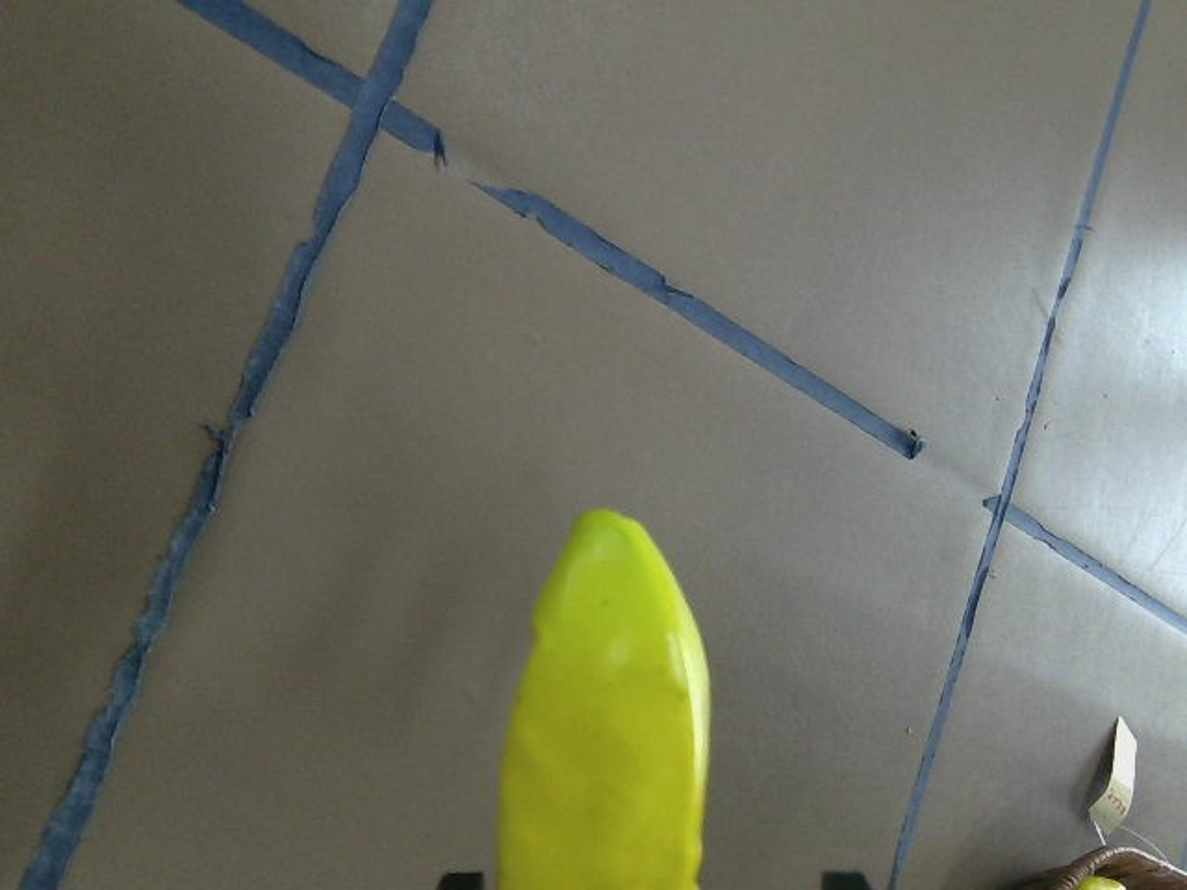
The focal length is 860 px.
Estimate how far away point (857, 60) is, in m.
0.38
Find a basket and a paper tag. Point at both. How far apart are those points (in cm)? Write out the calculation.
Basket: at (1123, 863), depth ≈ 52.2 cm
Paper tag: at (1115, 801), depth ≈ 57.8 cm
Offset across the image ≈ 3.2 cm
Depth offset = 57.8 − 52.2 = 5.6 cm
Straight-line distance = √(offset across the image² + depth offset²) = √(3.2² + 5.6²) = 6.4 cm
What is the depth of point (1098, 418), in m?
0.54
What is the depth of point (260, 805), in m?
0.26
